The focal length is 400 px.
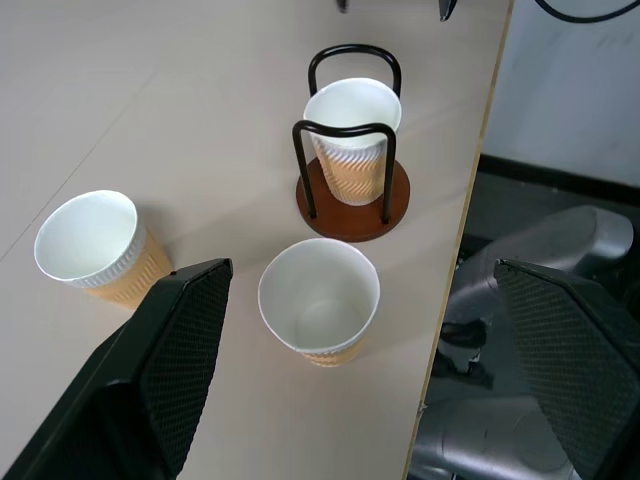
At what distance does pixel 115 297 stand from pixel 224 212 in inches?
4.94

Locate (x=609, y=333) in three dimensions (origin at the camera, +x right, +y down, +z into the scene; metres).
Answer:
(0.049, 0.016, 0.066)

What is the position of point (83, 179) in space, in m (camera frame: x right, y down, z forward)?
(-0.257, -0.068, 0.424)

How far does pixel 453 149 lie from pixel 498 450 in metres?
0.298

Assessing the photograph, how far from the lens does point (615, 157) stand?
943mm

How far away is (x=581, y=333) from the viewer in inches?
2.79

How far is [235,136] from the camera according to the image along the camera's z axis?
428 mm

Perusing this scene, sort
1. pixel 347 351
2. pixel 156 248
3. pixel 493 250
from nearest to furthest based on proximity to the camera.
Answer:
pixel 347 351 → pixel 156 248 → pixel 493 250

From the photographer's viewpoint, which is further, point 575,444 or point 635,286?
point 635,286

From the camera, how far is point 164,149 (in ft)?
1.416

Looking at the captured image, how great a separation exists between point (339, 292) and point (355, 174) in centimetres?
9.3

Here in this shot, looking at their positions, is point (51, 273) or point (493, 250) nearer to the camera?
point (51, 273)

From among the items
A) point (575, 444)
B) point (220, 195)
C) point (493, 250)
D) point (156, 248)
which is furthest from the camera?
point (493, 250)

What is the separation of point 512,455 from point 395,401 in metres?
0.170

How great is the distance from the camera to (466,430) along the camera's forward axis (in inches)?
16.44

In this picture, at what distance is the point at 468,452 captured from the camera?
40.6 centimetres

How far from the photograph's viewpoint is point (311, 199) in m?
0.336

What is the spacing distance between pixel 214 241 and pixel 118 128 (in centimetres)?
21.0

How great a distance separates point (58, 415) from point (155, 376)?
1.4 cm

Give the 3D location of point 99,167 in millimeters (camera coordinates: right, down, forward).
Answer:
(-243, -82, 430)

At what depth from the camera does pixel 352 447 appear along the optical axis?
0.278 metres

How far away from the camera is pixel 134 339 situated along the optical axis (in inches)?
2.57

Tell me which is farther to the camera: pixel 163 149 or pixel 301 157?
pixel 163 149
